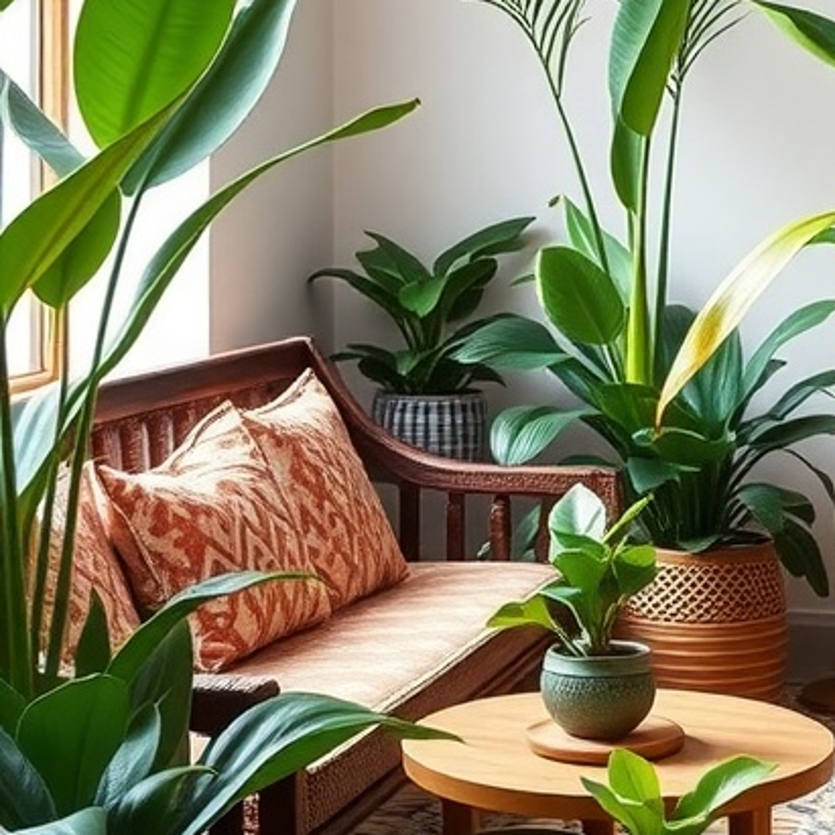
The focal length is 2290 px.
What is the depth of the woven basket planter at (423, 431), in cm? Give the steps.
Edges: (372, 417), (488, 415)
Real size ≈ 25.8 cm
Size in pixels = √((488 − 372)² + (417 − 415)²) = 116 px
Distance from the camera = focal length × real size ÷ size in pixels = 2290 × 25.8 ÷ 116 = 509.3 cm
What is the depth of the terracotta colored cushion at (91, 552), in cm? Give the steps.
Edges: (61, 472), (115, 652)
Real size ≈ 27.2 cm
Size in pixels = √((115 − 61)² + (652 − 472)²) = 188 px
Distance from the camera = focal length × real size ÷ size in pixels = 2290 × 27.2 ÷ 188 = 331.3 cm
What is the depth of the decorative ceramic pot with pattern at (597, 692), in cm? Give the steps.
Edges: (540, 692), (655, 692)
Real size ≈ 16.2 cm
Size in pixels = 655 − 540 = 115 px
Distance from the camera = focal length × real size ÷ size in pixels = 2290 × 16.2 ÷ 115 = 322.6 cm
